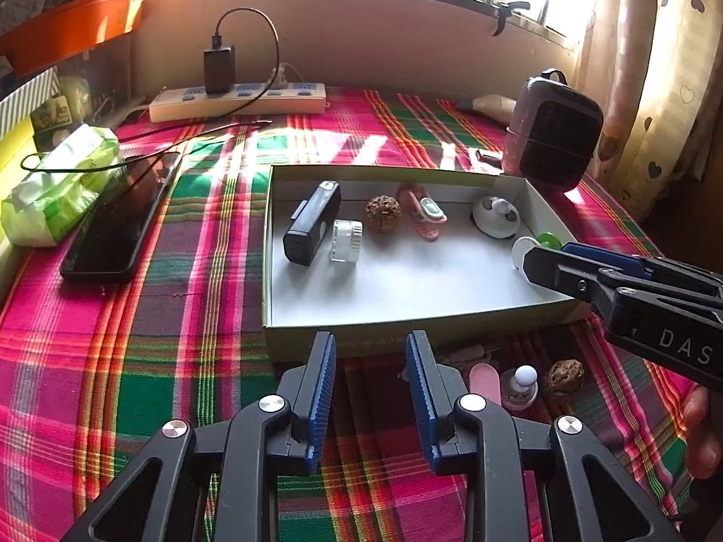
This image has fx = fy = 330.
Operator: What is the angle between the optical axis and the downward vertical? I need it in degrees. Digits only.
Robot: 42
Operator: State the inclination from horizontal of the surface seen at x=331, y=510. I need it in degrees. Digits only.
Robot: 0
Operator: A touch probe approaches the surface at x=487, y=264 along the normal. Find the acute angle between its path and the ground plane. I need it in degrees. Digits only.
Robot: 90
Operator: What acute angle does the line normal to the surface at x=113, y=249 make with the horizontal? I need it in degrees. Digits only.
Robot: 88
